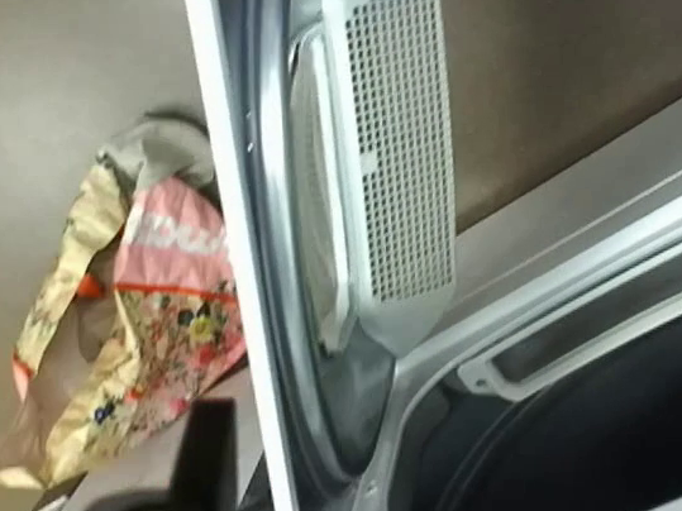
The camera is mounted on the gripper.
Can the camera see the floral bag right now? yes
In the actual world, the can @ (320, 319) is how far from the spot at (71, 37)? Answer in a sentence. I'd need a view that shows the can, and this one doesn't.
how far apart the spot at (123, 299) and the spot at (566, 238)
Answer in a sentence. The straight-line distance between the spot at (123, 299) and the spot at (566, 238) is 0.67 metres.
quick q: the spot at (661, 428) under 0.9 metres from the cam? no
